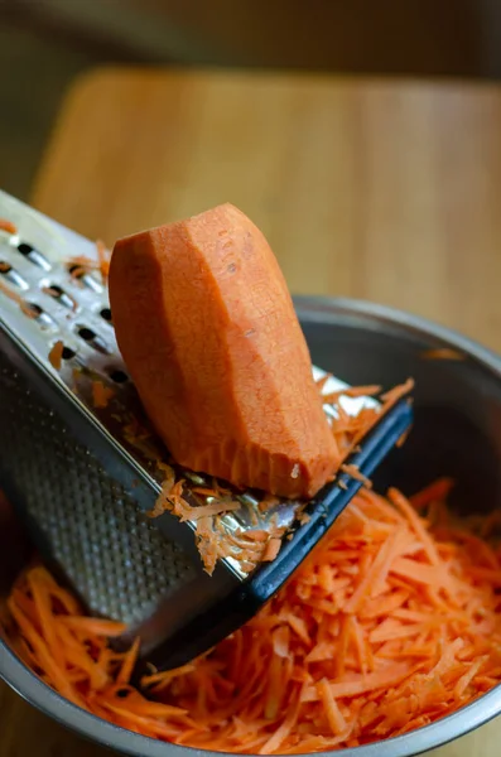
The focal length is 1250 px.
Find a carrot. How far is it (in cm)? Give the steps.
Location: (222, 353)
Edges: (159, 227), (290, 495)
Apparent size = √((290 - 159)² + (495 - 227)²) = 298 px
True size ≈ 10.0 cm
Depth = focal length × true size / apparent size = 1250 × 10.0 / 298 = 41.9 cm
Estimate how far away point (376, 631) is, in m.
0.461
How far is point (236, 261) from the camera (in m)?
0.417
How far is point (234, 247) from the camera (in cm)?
41.7
